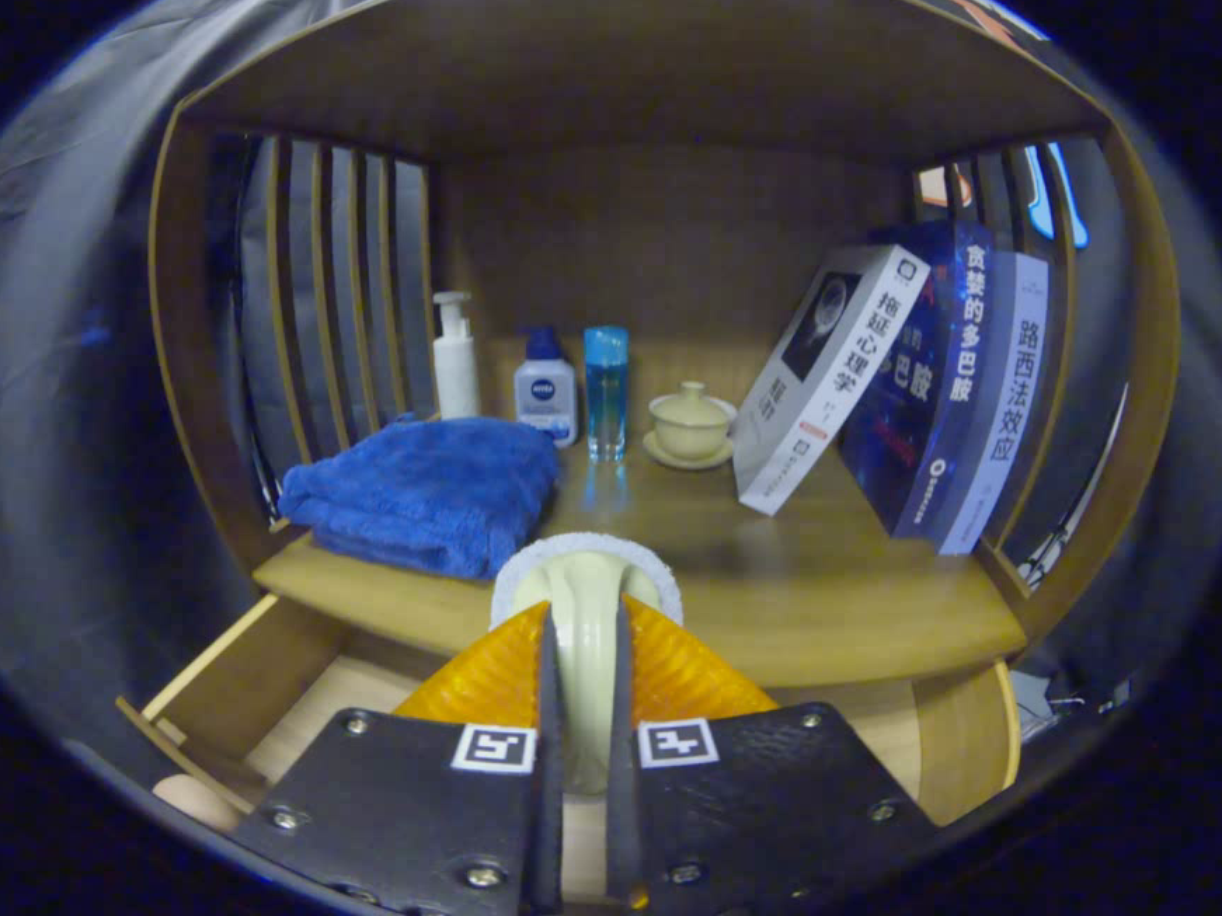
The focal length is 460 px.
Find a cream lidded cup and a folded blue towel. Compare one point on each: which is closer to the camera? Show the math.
Cream lidded cup: pixel (690, 422), depth ~ 37.7 cm
Folded blue towel: pixel (428, 488), depth ~ 27.3 cm
Compare the depths: 27.3 < 37.7
Closer: folded blue towel
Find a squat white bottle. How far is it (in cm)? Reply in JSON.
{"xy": [547, 392], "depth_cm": 43.5}
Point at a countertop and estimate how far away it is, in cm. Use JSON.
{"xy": [800, 594], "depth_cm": 24.9}
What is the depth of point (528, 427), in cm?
37.3
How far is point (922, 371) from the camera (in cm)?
26.1
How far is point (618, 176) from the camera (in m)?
0.400
